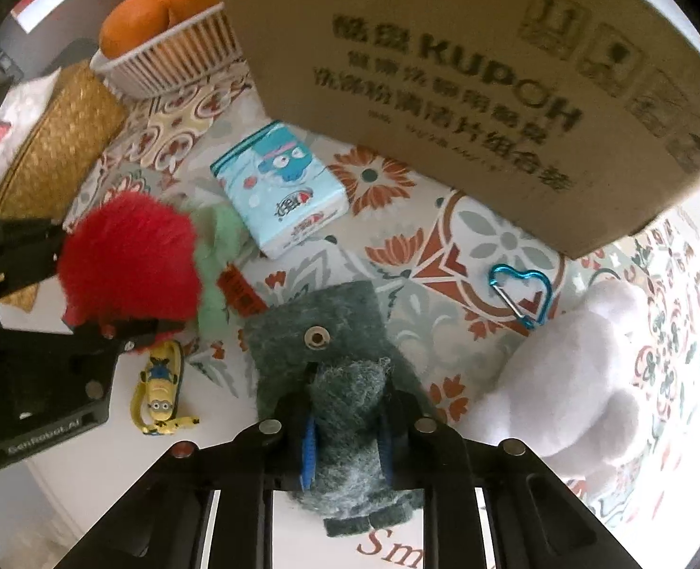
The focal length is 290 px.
Find the blue heart carabiner. Give the pixel, then the depth in cm. Don't guess: give "can't see it" if it isn't shown. (522, 290), 14.7 centimetres
How far into the scene is the yellow minion keychain, counting from the camera? Don't guess: give "can't see it" if it isn't shown. 12.4 centimetres
